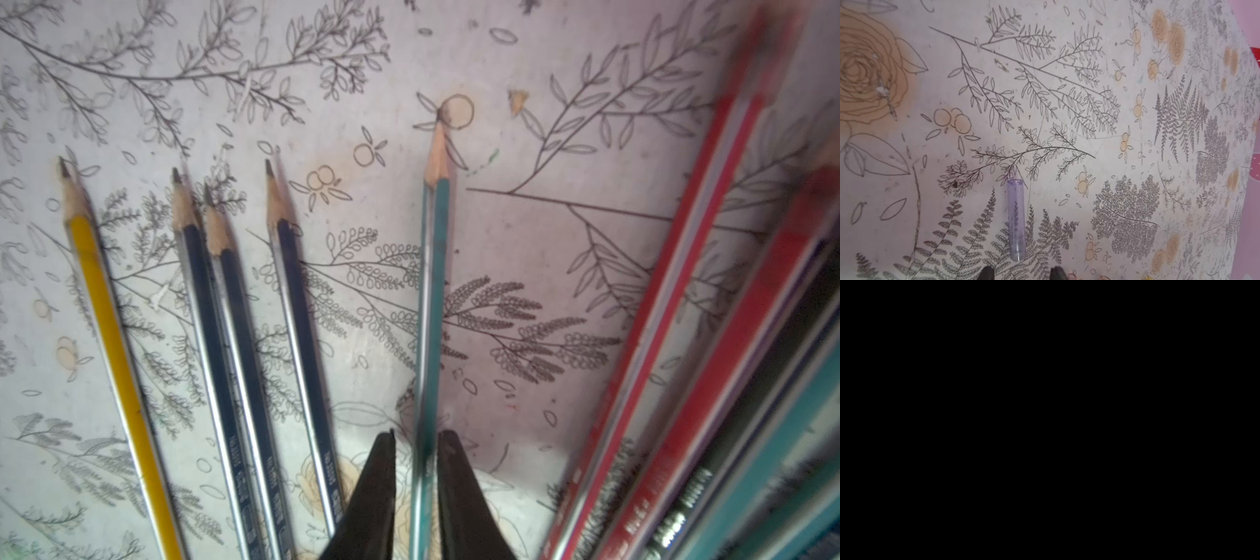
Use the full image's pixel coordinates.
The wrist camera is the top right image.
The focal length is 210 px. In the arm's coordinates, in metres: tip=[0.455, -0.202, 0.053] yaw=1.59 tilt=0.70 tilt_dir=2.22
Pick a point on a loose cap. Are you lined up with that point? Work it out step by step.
Loose cap: pixel (1015, 219)
Spot straight below the gripper: (989, 241)
Offset right in the image ≈ 0.016 m
Offset up in the image ≈ 0.011 m
Image right, in the arm's axes = (cos(yaw), sin(yaw)) = (cos(1.59), sin(1.59)) = (-0.019, 1.000)
Image up, in the arm's axes = (-sin(yaw), cos(yaw)) = (-1.000, -0.019)
Move = offset right * image right + offset up * image up = 0.016 * (-0.019, 1.000) + 0.011 * (-1.000, -0.019) = (-0.011, 0.016) m
Goal = tip + move = (0.455, -0.202) + (-0.011, 0.016) = (0.444, -0.186) m
Length of the move = sqrt((-0.011)^2 + 0.016^2) = 0.019 m
Lined up (within 0.02 m)? 0.019 < 0.02, so yes
